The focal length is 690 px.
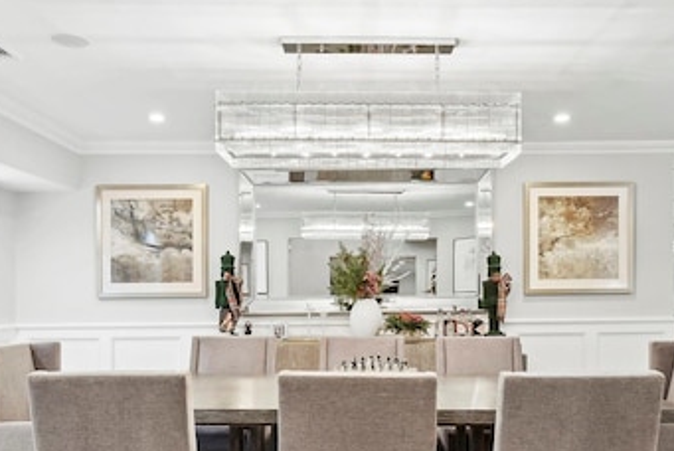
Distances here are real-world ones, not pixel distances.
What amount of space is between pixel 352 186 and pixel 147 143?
5.49 feet

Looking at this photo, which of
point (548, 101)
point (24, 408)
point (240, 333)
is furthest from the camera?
point (240, 333)

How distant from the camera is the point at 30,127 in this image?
483 centimetres

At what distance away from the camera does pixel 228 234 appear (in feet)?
18.6

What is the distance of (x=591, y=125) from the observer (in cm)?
501

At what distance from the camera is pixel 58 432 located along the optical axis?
2.18 meters

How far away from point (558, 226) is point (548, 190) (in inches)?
11.9

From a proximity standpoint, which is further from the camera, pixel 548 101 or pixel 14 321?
pixel 14 321

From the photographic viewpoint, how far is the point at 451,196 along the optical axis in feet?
18.4

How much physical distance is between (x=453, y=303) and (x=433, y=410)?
349 centimetres

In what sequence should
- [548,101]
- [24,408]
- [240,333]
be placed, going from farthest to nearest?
[240,333]
[548,101]
[24,408]

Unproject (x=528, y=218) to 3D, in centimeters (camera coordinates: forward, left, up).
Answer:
(563, -156, 5)

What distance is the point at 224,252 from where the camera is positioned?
5651 mm

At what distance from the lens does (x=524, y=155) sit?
18.7 feet

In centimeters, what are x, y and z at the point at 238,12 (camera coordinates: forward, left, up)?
(302, 41, 89)

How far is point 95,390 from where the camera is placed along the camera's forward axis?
7.13 ft

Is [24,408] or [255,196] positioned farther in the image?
[255,196]

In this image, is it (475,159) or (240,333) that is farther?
(240,333)

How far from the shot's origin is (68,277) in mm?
5635

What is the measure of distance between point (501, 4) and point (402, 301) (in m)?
3.00

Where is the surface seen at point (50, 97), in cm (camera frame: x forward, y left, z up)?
(436, 175, 77)

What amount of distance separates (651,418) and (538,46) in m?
1.96

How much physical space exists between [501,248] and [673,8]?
2.89m
